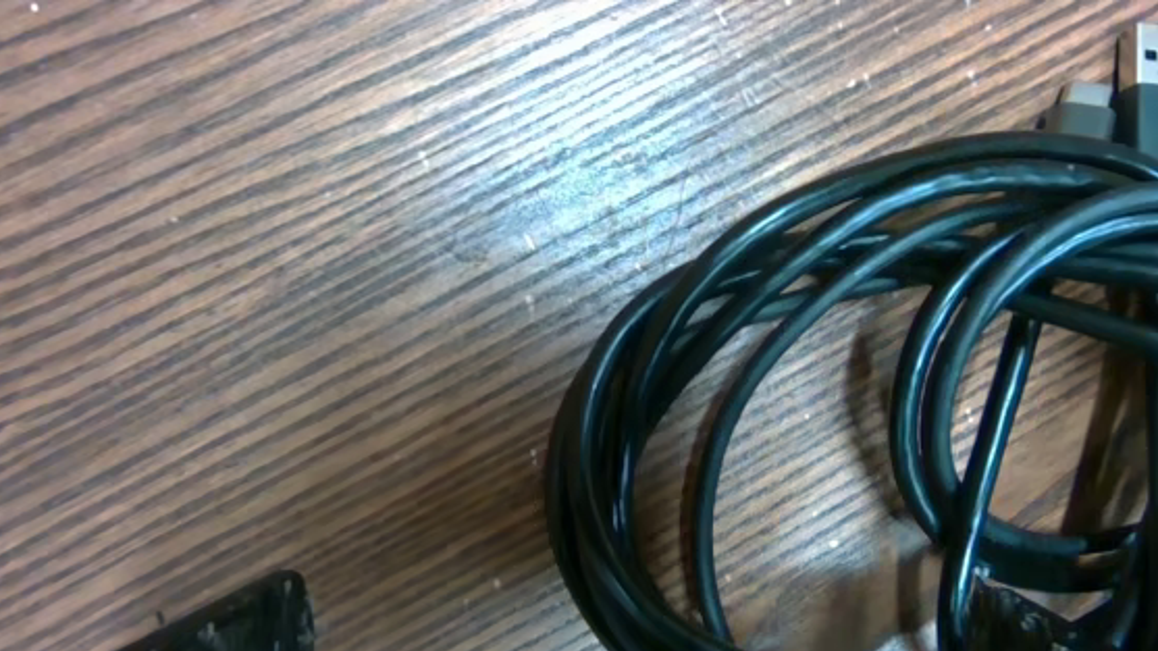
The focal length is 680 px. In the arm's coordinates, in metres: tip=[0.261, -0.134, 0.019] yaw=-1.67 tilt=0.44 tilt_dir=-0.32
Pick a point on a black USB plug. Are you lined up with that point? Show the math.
Black USB plug: pixel (1156, 105)
Spot straight below the gripper: (635, 589)
Gap right in the picture ≈ 0.098 m
Gap up in the picture ≈ 0.083 m
Picture right, in the arm's axes = (cos(yaw), sin(yaw)) = (cos(-1.67), sin(-1.67)) = (-0.099, -0.995)
Picture up, in the arm's axes = (-sin(yaw), cos(yaw)) = (0.995, -0.099)
Move = gap right × picture right + gap up × picture up = 0.098 × (-0.099, -0.995) + 0.083 × (0.995, -0.099) = (0.073, -0.106) m
Goal = tip + move = (0.261, -0.134) + (0.073, -0.106) = (0.334, -0.240) m
Distance to move = √(0.073² + (-0.106)²) = 0.129 m
Lined up (within 0.02 m)? 0.129 ≥ 0.02, so no
